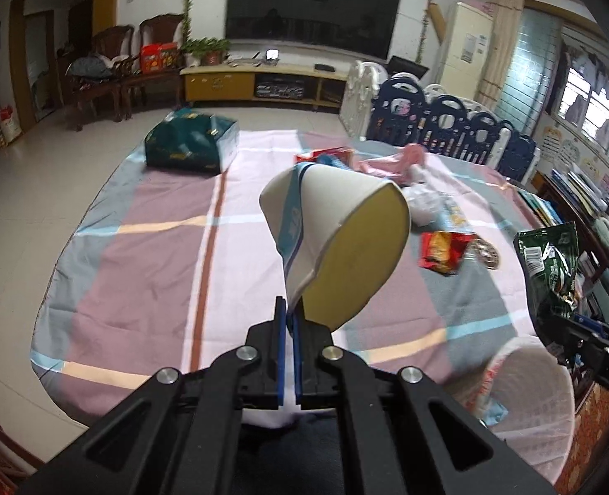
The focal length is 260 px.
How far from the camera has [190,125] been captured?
35.6 centimetres

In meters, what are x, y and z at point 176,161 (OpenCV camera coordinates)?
(-0.215, -0.146, 0.373)

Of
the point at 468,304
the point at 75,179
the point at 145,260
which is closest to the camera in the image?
the point at 145,260

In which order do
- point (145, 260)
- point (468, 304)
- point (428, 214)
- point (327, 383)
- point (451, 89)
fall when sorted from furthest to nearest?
point (451, 89), point (428, 214), point (468, 304), point (145, 260), point (327, 383)

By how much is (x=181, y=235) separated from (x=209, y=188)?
0.344 feet

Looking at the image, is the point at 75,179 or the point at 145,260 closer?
the point at 145,260

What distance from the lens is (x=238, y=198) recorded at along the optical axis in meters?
0.357

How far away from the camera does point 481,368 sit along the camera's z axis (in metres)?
0.226

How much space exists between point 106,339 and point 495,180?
958 mm

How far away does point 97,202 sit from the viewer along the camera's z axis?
29.7cm

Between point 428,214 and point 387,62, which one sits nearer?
point 428,214

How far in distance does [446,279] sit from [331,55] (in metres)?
2.637

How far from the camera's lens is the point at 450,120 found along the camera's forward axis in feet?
4.681

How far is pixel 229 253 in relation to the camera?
0.286 meters

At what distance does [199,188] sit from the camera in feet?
1.176

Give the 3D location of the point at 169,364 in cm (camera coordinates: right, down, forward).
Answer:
(-11.8, 10.6, 18.7)

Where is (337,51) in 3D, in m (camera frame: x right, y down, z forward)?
(0.376, -1.962, 1.990)

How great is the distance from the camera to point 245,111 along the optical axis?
75.95 inches

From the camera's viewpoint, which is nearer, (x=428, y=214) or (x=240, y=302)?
(x=240, y=302)

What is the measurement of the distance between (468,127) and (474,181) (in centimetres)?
130.0

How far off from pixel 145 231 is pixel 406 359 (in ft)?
1.125

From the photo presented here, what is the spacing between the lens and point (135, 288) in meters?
0.229

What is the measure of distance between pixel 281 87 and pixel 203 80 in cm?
69.0
